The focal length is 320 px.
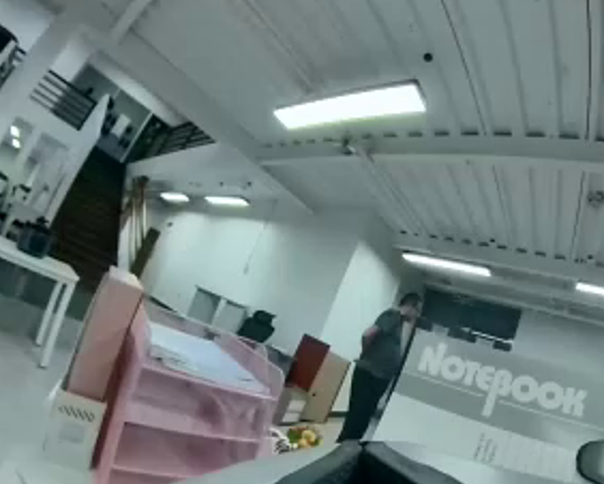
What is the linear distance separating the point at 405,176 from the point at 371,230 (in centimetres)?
120.0

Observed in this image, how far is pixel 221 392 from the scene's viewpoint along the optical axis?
52.9cm

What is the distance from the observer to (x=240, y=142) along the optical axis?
3777 mm

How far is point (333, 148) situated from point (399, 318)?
176.2cm

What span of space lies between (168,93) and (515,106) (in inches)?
121.76

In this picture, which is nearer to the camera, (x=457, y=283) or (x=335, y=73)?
(x=335, y=73)

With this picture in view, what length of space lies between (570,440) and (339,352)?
13.552ft

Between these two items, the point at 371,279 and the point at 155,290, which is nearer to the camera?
the point at 371,279

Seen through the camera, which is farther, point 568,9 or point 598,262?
point 598,262

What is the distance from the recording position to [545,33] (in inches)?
50.23

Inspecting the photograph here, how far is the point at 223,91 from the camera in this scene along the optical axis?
10.532ft

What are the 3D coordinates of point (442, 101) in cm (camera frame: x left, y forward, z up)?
(-96.6, 211.0, 103.3)

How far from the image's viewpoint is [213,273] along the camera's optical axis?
533.4cm

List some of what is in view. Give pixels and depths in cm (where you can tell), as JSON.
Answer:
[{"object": "notebook", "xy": [530, 390], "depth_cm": 16.9}, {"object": "organizer", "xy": [183, 397]}]

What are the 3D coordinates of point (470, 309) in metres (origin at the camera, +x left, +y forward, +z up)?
(-2.780, 4.809, -1.094)

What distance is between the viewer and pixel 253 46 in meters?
2.449

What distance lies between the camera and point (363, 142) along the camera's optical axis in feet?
9.630

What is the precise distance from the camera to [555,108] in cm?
161.6
